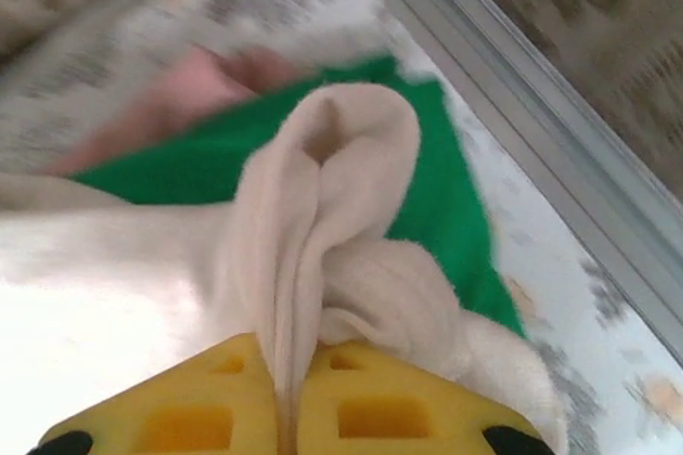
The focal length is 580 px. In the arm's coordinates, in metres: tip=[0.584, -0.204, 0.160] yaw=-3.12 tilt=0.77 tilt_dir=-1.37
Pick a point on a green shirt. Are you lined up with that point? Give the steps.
Green shirt: pixel (447, 185)
Where the gripper would land if it went straight down: (341, 343)
Gap right in the picture: about 0.038 m
Gap up in the picture: about 0.047 m
Picture right, in the arm's axes = (cos(yaw), sin(yaw)) = (cos(-3.12), sin(-3.12)) = (-1.000, -0.022)
Picture up, in the arm's axes = (-sin(yaw), cos(yaw)) = (0.022, -1.000)
Move = gap right * picture right + gap up * picture up = 0.038 * (-1.000, -0.022) + 0.047 * (0.022, -1.000) = (-0.037, -0.048) m
Target = tip + move = (0.584, -0.204) + (-0.037, -0.048) = (0.547, -0.252) m
Distance to move = sqrt((-0.037)^2 + (-0.048)^2) = 0.061 m
Lined up (within 0.02 m)? 0.061 >= 0.02, so no
